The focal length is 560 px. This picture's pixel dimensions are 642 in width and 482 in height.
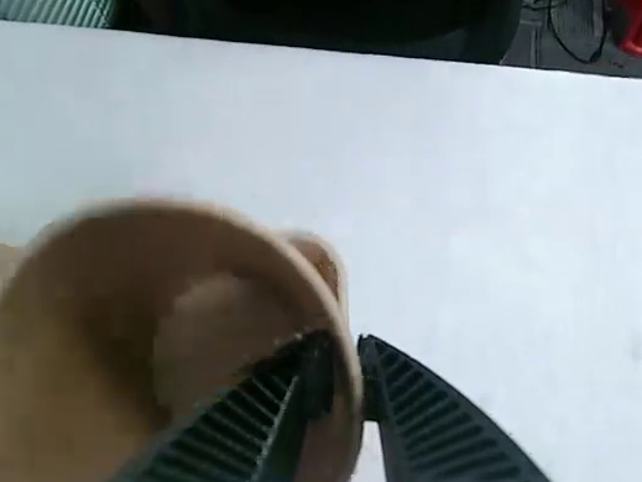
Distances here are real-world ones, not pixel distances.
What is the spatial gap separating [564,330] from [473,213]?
0.283 feet

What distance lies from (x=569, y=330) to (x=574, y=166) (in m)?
0.104

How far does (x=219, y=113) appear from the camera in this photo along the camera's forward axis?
1.201 ft

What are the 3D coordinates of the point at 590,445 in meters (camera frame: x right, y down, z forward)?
(0.143, 0.109, 0.293)

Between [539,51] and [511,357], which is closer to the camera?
[511,357]

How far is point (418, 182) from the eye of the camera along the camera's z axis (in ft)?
1.147

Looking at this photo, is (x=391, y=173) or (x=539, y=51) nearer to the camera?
(x=391, y=173)

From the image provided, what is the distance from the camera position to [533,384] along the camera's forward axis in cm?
30.7

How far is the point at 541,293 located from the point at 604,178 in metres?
0.085

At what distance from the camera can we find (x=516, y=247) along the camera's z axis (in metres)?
0.333

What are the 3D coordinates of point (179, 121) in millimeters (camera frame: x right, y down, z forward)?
(-90, -76, 365)

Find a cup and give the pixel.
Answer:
[142,330]

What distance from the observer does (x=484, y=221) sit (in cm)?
34.0

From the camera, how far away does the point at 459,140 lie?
0.356 metres

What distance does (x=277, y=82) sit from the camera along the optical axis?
14.63 inches

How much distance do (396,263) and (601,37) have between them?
99.9 cm

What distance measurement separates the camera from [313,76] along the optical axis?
14.68 inches
